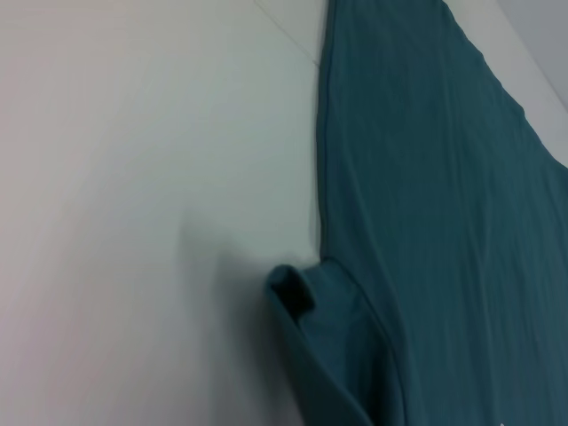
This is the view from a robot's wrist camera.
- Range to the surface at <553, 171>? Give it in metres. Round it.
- 0.70 metres
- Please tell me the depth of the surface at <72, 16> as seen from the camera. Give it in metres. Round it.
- 0.20 metres
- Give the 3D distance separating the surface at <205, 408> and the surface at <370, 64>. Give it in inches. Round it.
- 11 inches
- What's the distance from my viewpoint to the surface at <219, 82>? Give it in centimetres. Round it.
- 25 centimetres
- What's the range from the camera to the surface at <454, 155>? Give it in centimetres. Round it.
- 45 centimetres
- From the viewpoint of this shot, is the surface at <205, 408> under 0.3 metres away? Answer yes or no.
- Yes
